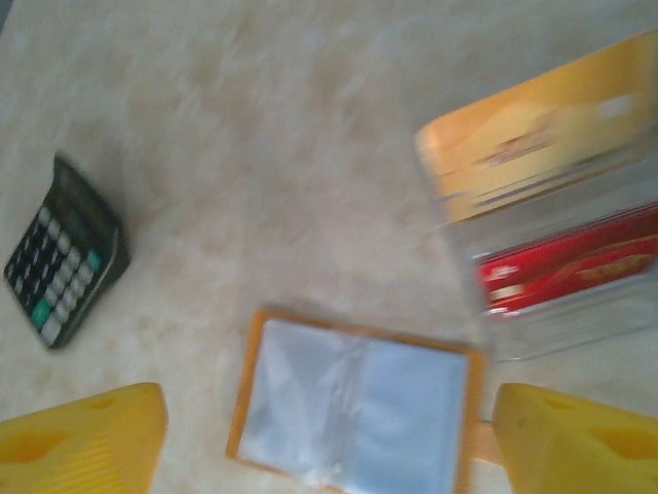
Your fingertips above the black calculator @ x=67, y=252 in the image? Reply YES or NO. NO
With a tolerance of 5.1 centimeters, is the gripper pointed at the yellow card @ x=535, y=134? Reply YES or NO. NO
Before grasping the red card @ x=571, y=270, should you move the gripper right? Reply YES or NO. YES
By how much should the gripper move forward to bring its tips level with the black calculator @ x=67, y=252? 25.0 centimeters
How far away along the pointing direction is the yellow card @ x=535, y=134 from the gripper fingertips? 10.9 centimeters
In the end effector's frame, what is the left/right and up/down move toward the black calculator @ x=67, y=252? 23.0 centimeters left / 8.2 centimeters down
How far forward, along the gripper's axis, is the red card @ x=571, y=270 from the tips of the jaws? 10.4 centimeters
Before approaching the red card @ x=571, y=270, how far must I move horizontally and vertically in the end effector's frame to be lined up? 11.8 centimeters right / 2.1 centimeters down
